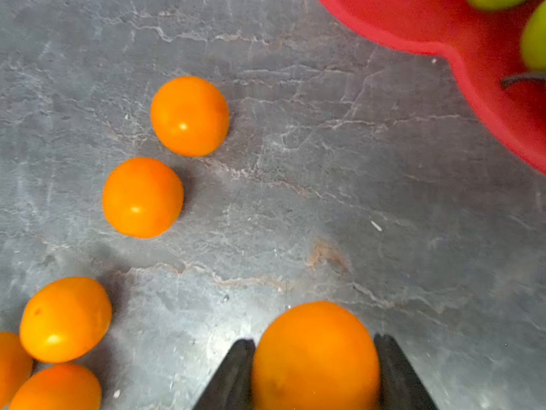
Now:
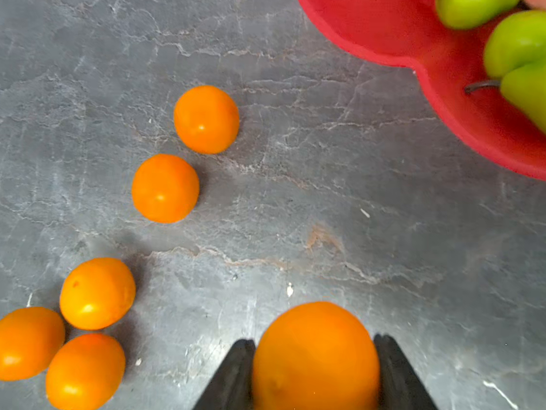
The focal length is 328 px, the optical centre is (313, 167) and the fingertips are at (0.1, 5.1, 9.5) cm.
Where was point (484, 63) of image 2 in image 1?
[522, 52]
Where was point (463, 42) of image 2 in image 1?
[495, 27]
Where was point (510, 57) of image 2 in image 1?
out of view
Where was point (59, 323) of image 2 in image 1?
[24, 353]
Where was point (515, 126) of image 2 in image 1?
out of view
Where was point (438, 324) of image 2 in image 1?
[461, 356]
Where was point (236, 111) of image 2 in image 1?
[225, 107]
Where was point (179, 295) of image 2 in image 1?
[162, 318]
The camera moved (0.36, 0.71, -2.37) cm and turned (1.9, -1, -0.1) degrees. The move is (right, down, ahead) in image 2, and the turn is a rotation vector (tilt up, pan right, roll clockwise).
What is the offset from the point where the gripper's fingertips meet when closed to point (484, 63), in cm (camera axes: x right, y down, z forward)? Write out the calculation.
In image 1: (522, 52)
Lens distortion: small
Corrected for the turn = (522, 52) rotated by (-1.9, 1, 0.1) degrees = (528, 63)
Parallax in x = 528 - 484 = 44 px
Pixels from centre = 528 - 313 = 215 px
Depth = (focal length * move right - pixels from centre * move ahead) / parallax = (328 * 0.36 - 215 * (-2.37)) / 44 = (118.08 - (-509.55)) / 44 = 627.63 / 44 = 14.3 cm
Right of the camera: about 7.5 cm
Down from the camera: about -4.3 cm
Offset = (right, down, depth) - fingertips = (7.5, -4.3, 14.3) - (0.1, 5.1, 9.5) = (7.4, -9.4, 4.8) cm
Would closing now pinch that exact spot? no
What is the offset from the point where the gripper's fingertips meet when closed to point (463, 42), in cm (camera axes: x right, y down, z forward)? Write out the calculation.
In image 1: (495, 27)
Lens distortion: small
Corrected for the turn = (495, 27) rotated by (-1.9, 1, 0.1) degrees = (500, 39)
Parallax in x = 500 - 463 = 37 px
Pixels from centre = 500 - 313 = 187 px
Depth = (focal length * move right - pixels from centre * move ahead) / parallax = (328 * 0.36 - 187 * (-2.37)) / 37 = (118.08 - (-443.19)) / 37 = 561.27 / 37 = 15.2 cm
Right of the camera: about 7.0 cm
Down from the camera: about -5.4 cm
Offset = (right, down, depth) - fingertips = (7.0, -5.4, 15.2) - (0.1, 5.1, 9.5) = (6.9, -10.5, 5.7) cm
Would closing now pinch that exact spot? no
